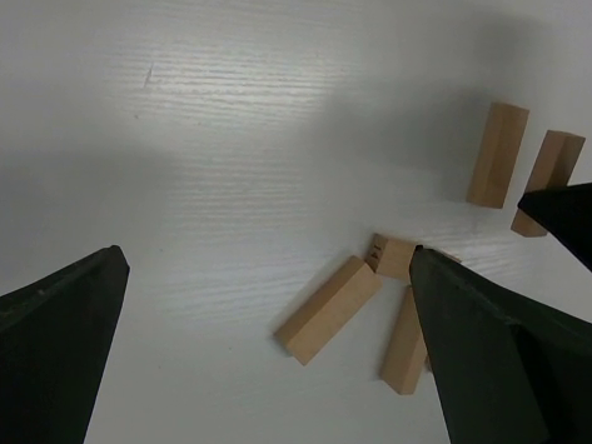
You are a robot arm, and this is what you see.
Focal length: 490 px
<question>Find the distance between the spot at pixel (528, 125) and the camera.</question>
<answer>0.376 metres</answer>
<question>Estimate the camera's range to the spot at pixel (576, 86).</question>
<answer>0.388 metres</answer>
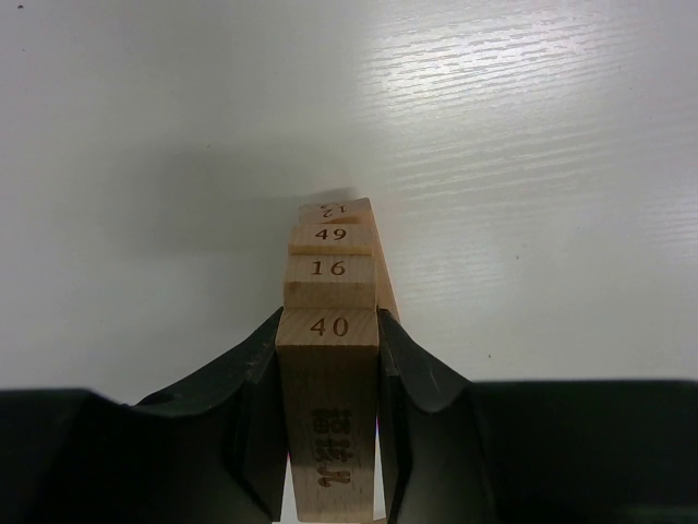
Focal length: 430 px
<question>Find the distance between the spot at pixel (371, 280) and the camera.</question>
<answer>0.114 metres</answer>
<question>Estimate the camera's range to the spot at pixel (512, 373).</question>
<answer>0.204 metres</answer>
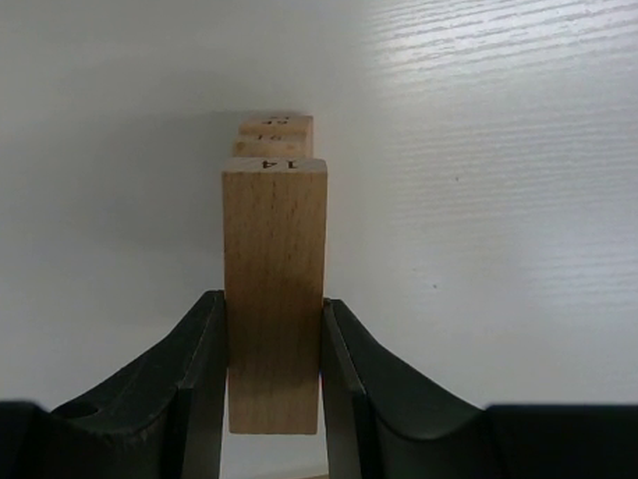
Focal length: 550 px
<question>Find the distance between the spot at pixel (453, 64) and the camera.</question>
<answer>0.220 metres</answer>
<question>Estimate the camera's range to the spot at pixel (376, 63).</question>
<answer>0.221 metres</answer>
